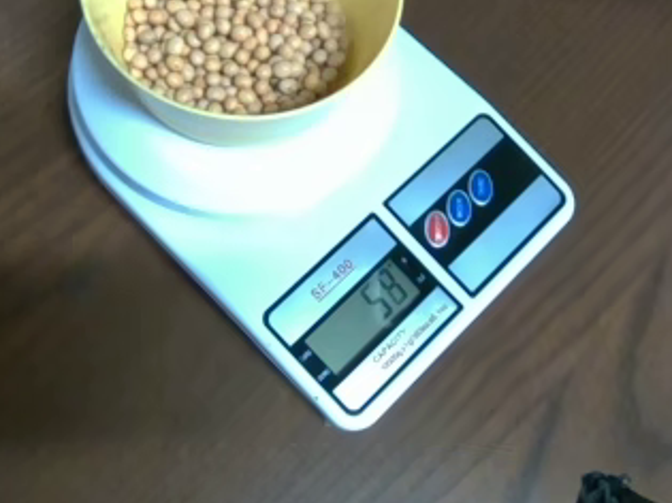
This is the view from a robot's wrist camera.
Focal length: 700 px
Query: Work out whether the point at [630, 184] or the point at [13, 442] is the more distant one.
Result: Of the point at [630, 184] and the point at [13, 442], the one sitting further away is the point at [630, 184].
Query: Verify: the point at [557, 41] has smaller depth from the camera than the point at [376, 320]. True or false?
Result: false
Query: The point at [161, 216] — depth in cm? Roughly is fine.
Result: As far as I can tell, the point at [161, 216] is 28 cm from the camera.
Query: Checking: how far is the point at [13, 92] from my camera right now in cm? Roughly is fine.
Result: From where the picture was taken, the point at [13, 92] is about 31 cm away.
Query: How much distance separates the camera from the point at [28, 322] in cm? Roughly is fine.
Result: In this image, the depth of the point at [28, 322] is roughly 28 cm.
